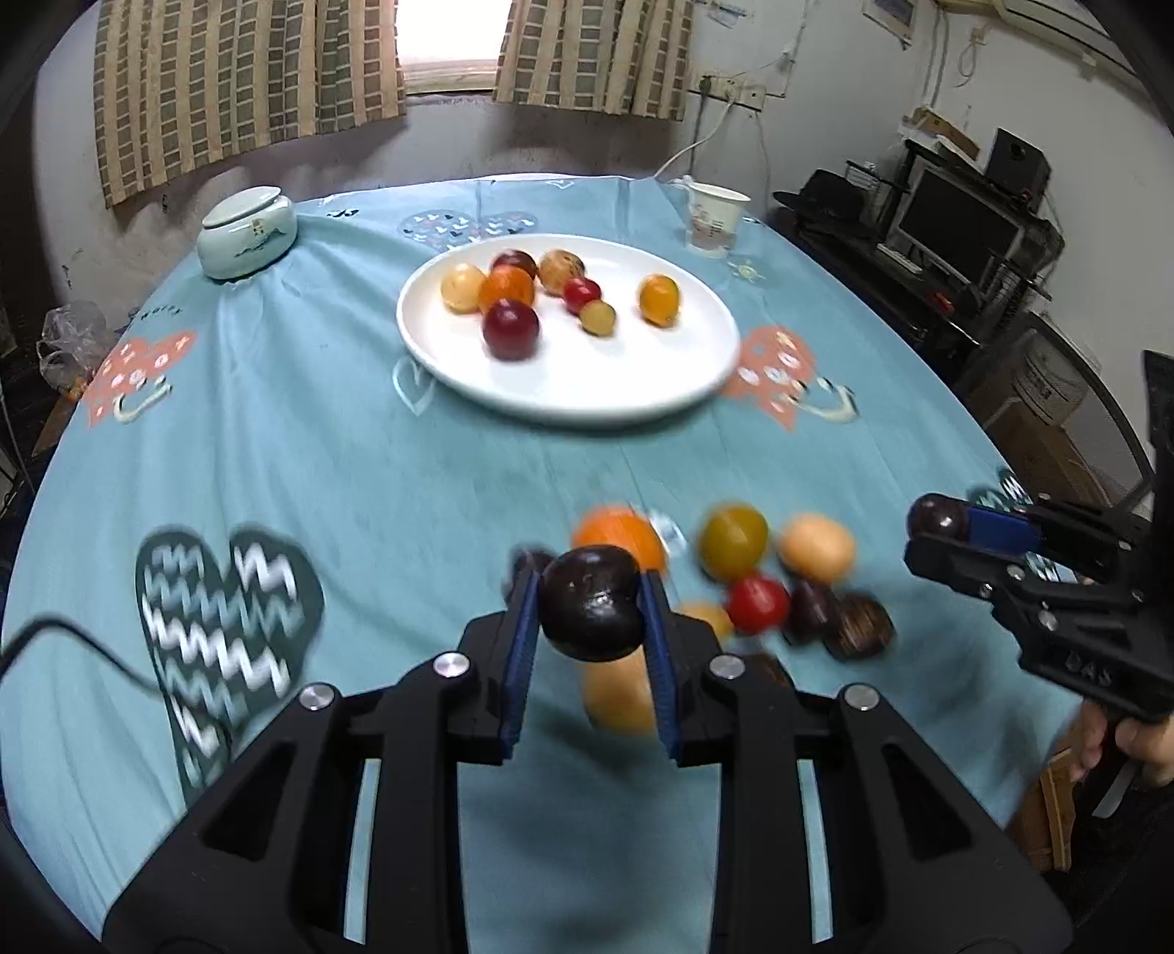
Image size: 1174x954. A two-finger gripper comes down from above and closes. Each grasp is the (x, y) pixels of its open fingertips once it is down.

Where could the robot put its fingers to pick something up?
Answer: [[465, 363], [547, 324]]

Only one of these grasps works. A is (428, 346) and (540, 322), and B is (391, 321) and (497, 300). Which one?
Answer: B

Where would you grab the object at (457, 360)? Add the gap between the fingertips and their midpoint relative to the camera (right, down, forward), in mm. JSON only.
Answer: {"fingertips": [[390, 328], [497, 306]], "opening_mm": 86, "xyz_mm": [-109, -115, 323]}

